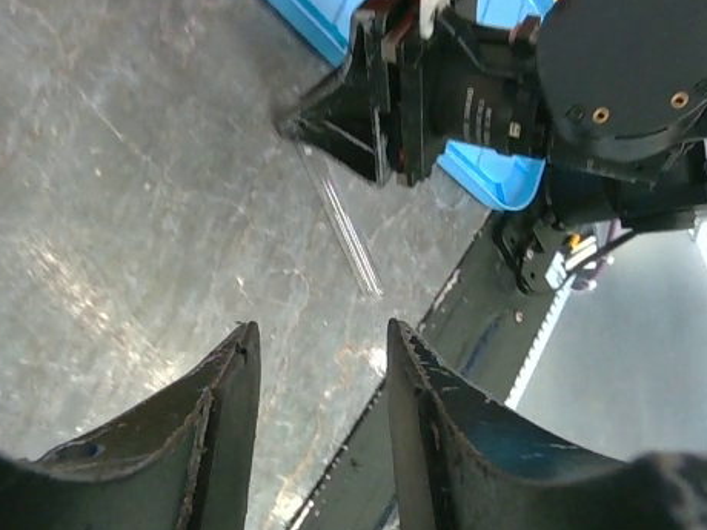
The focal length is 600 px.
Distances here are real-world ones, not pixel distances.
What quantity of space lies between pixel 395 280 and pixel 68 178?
227mm

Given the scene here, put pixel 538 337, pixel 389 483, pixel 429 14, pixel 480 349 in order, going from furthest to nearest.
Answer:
pixel 538 337
pixel 480 349
pixel 389 483
pixel 429 14

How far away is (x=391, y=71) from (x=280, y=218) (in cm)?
12.7

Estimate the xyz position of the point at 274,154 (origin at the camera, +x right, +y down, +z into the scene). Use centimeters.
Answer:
(-4.8, -6.7, 36.4)

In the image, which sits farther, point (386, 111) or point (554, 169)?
point (554, 169)

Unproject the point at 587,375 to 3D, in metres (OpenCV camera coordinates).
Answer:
(0.227, 0.107, 0.593)

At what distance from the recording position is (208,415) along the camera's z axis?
8.7 cm

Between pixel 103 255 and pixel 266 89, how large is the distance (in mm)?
145

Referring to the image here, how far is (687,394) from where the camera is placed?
2.475 feet

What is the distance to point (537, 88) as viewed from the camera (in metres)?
0.260

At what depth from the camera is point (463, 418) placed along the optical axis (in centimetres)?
8.6

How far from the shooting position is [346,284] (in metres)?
0.396

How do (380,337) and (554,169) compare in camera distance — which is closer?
(380,337)

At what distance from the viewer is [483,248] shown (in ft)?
1.637

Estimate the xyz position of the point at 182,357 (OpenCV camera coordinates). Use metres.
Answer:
(-0.090, 0.048, 0.313)

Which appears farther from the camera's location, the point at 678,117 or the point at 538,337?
the point at 538,337

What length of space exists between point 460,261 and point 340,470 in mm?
190

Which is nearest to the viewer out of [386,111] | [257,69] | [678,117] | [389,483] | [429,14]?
[678,117]

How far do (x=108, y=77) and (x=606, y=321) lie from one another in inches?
20.88

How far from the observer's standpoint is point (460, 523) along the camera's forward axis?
0.065 meters

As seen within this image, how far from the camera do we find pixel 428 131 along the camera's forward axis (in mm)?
289

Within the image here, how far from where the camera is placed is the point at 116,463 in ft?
0.211

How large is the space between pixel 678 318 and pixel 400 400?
0.757 meters
